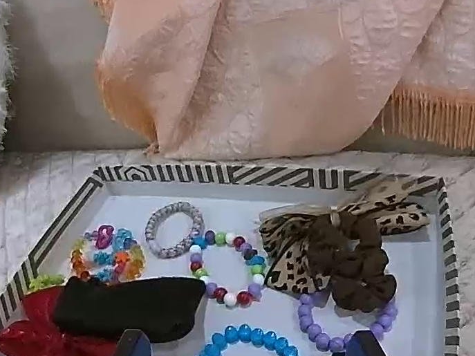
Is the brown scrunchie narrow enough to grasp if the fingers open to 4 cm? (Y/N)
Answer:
N
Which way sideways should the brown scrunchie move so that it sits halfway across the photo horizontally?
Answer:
Left
